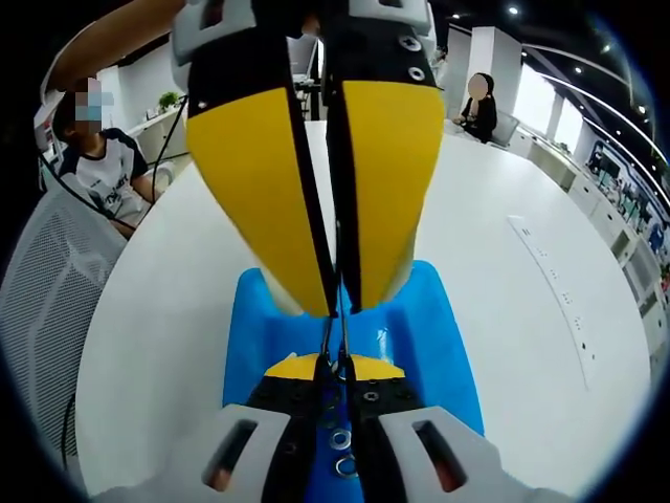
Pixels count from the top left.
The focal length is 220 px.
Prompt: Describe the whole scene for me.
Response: A gripper with yellow and black jaws is held over a blue bin on a white table, with a few metal rings in the bin. People are sitting in the room around the table, and their faces are obscured. The space looks like a bright office, with cabinets along the side and lights on a dark ceiling.

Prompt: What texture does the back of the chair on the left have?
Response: A fine grey mesh

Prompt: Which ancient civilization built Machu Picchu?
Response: The Inca

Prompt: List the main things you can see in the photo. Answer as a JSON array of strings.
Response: ["yellow-tipped gripper", "blue bin", "metal rings", "white table", "mesh chair", "people", "green plant", "cabinets", "ceiling lights"]

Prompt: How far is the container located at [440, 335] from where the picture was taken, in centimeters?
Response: 11.4

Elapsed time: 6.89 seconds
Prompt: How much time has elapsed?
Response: The elapsed time is 6.89 seconds.

